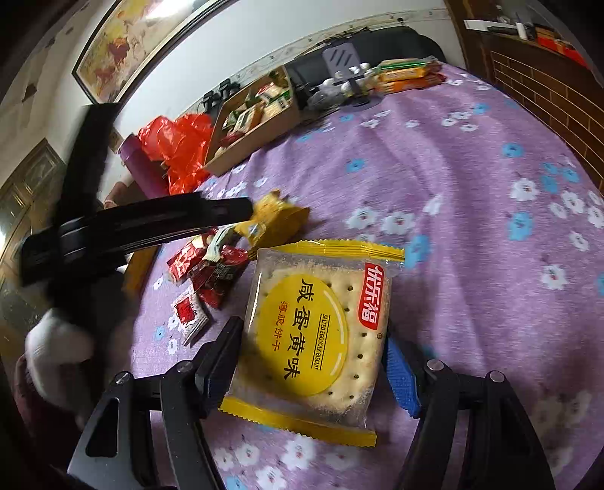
| the spot at pixel 362,400/the spot at pixel 483,262 farther from lens | the spot at pixel 483,262 |
| the spot at pixel 416,390 depth from viewpoint | 66 millimeters |
| measured depth of the spot at pixel 234,221 | 160 millimeters |
| the spot at pixel 148,90 distance from lens | 1275 millimeters |
